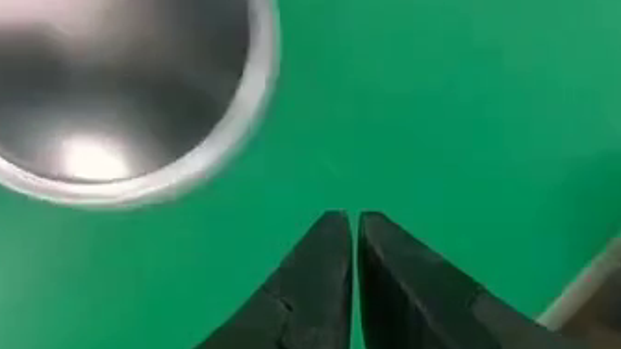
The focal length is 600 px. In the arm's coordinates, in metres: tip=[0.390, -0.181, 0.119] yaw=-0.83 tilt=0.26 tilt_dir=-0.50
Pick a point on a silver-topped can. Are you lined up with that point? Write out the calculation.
Silver-topped can: pixel (80, 17)
Spot straight below the gripper: (248, 97)
Error right in the picture ≈ -0.046 m
Error up in the picture ≈ 0.038 m
Picture right, in the arm's axes = (cos(yaw), sin(yaw)) = (cos(-0.83), sin(-0.83)) = (0.675, -0.738)
Picture up, in the arm's axes = (-sin(yaw), cos(yaw)) = (0.738, 0.675)
Move = error right × picture right + error up × picture up = -0.046 × (0.675, -0.738) + 0.038 × (0.738, 0.675) = (-0.003, 0.060) m
New position = tip + move = (0.390, -0.181) + (-0.003, 0.060) = (0.387, -0.121) m
Length of the move = √((-0.003)² + 0.060²) = 0.060 m
Lined up (within 0.02 m)? 0.060 ≥ 0.02, so no
